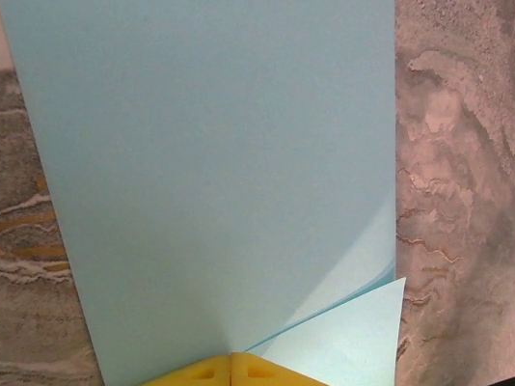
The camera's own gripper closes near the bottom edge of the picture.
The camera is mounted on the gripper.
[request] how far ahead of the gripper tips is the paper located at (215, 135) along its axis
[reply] 14 millimetres
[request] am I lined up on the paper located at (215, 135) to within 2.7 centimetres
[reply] nope
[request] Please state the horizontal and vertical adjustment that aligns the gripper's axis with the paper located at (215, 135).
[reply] left by 3 millimetres and up by 55 millimetres
